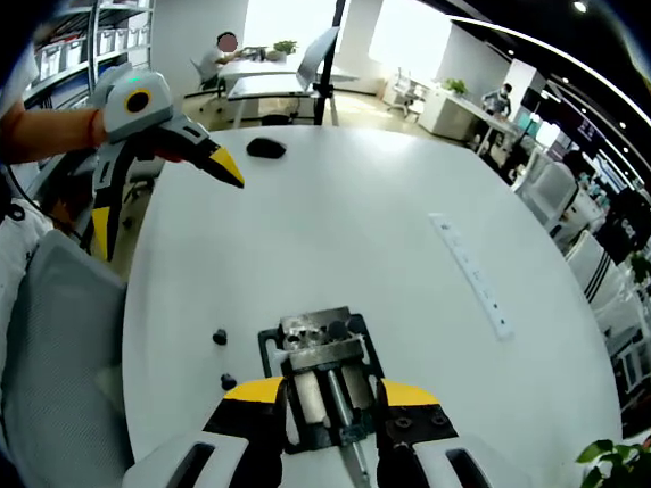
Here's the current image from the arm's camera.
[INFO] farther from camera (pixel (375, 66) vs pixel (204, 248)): Pixel (375, 66).
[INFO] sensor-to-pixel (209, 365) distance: 23 cm.
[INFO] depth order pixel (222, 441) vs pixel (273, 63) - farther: Pixel (273, 63).
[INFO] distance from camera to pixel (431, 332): 31 cm.
